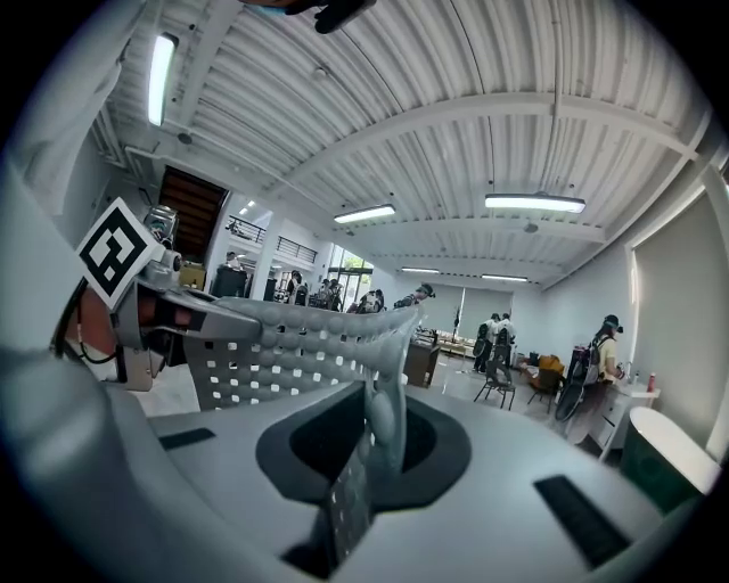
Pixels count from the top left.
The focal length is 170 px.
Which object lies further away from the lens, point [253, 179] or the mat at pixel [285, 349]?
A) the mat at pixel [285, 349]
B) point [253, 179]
B
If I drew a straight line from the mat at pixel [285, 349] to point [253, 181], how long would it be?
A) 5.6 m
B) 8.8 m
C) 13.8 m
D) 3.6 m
D
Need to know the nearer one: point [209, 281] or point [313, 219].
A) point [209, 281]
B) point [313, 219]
A
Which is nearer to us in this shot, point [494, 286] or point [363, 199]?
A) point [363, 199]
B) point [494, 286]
A
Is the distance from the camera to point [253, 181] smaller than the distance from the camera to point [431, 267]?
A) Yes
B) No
A
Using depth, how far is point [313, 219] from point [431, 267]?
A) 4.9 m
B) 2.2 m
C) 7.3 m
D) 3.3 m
D
